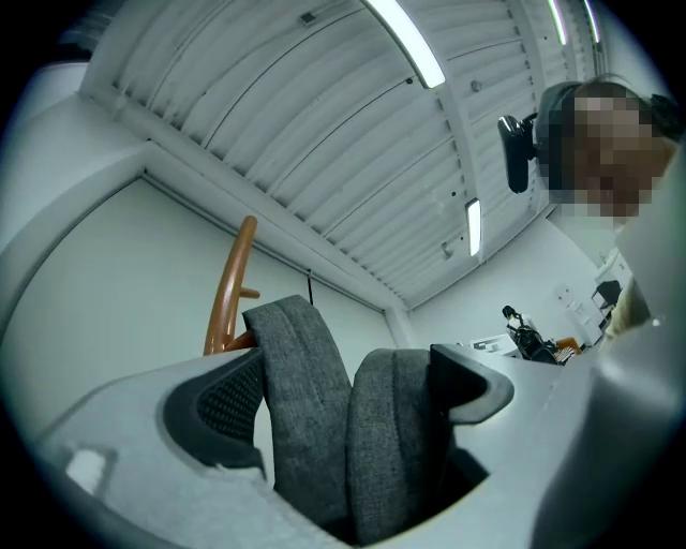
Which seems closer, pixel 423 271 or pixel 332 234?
pixel 332 234

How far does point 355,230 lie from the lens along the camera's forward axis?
76.27 inches

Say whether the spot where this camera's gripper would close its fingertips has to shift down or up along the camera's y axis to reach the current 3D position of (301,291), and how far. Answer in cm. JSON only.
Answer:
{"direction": "down", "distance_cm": 12.4}

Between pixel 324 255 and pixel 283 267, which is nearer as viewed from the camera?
pixel 283 267

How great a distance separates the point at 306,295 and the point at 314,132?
148.0 centimetres

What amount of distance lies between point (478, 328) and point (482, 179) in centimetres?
270.1

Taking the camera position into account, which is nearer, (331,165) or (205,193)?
(205,193)

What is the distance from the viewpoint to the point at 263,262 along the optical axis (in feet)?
4.325

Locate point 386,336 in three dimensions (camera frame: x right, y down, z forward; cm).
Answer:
(66.9, 102.7, 246.4)

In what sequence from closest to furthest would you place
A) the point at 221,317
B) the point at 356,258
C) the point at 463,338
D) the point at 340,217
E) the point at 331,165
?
the point at 221,317 < the point at 331,165 < the point at 340,217 < the point at 356,258 < the point at 463,338

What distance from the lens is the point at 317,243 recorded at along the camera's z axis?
5.830 ft

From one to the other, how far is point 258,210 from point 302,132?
30.19 inches

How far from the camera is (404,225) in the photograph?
2048mm

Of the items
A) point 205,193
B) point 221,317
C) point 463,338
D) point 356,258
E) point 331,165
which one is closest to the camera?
point 221,317

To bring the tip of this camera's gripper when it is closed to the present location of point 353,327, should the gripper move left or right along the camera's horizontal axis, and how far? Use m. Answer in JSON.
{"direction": "right", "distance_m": 0.090}

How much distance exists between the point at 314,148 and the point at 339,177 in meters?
0.358

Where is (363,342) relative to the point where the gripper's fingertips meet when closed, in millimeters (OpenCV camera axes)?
(219, 784, 1722)

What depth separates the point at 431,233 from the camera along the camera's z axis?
2.250 metres

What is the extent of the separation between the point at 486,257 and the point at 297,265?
3841 mm

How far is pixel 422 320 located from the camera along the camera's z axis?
11.214ft

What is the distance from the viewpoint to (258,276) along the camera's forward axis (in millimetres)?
1190

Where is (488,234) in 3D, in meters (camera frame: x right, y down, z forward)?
(2.842, -0.764, 2.539)

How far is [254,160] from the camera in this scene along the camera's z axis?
1.136 m

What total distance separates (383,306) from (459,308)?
1.778 m

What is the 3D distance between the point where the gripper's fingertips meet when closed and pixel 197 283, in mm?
1072

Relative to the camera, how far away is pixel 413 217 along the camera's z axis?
1.971m

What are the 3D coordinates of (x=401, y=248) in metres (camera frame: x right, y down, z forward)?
(0.851, -0.370, 2.343)
